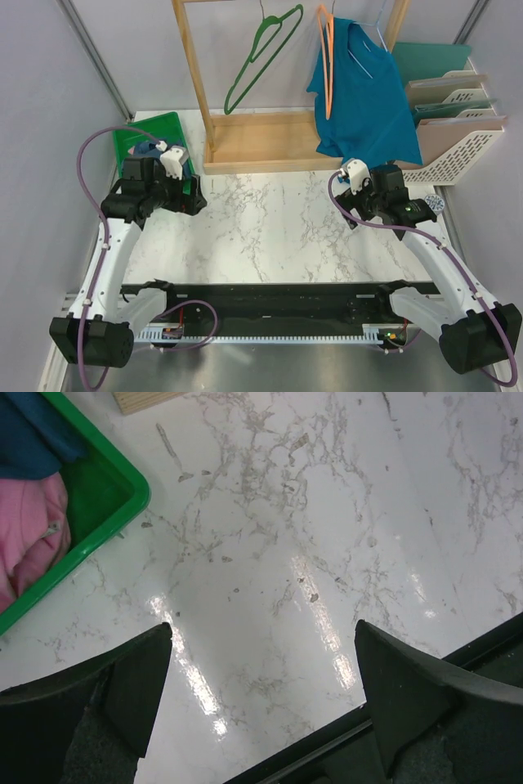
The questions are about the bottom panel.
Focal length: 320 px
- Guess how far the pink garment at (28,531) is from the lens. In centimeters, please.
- 24.4 cm
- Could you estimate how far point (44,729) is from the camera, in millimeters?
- 64 mm
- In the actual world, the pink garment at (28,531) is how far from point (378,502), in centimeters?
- 33.7 cm
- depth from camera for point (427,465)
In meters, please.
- 0.374 m
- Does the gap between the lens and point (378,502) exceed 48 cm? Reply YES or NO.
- NO
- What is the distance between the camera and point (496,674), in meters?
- 0.406 m
